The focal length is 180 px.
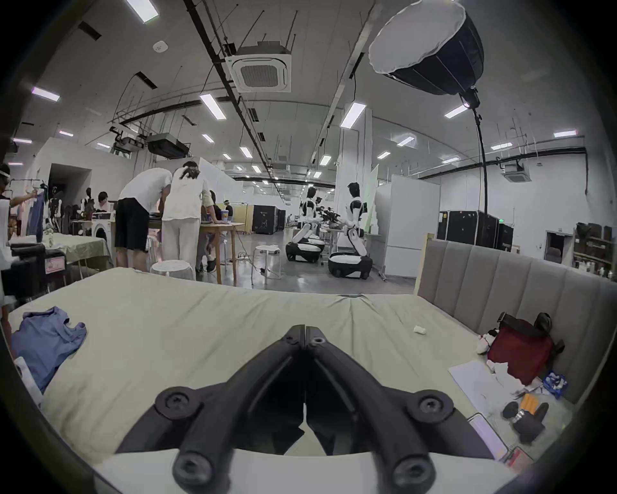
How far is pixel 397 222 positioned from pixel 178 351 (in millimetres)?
3129

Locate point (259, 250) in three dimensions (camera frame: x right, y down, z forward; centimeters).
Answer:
(-63.4, 3.8, 230.1)

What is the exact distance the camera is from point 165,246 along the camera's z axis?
1279 millimetres

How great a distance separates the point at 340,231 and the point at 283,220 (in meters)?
5.075

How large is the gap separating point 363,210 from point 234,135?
647.6cm

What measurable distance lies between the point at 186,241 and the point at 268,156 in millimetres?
8099

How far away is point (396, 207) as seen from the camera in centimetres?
276.5

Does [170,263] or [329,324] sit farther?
[170,263]

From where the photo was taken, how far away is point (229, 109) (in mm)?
4672

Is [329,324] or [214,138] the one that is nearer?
[329,324]

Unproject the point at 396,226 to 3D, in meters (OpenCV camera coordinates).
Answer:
(1.456, -0.336, 2.809)

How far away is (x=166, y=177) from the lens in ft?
4.717

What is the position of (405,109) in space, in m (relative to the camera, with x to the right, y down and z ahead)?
(3.141, -4.444, 4.283)

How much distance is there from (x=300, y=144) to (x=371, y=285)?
720.5 centimetres

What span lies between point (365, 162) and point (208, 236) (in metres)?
5.292

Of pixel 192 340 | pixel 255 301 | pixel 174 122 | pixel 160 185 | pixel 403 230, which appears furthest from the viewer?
pixel 174 122

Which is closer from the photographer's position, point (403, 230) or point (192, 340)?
point (192, 340)

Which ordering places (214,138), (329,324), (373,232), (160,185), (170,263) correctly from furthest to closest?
(214,138)
(373,232)
(160,185)
(170,263)
(329,324)

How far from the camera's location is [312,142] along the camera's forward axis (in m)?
7.221

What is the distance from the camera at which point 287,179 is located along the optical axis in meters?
7.778

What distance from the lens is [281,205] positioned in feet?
26.041

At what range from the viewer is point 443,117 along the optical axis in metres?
3.953

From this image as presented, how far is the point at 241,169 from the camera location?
7.775 meters
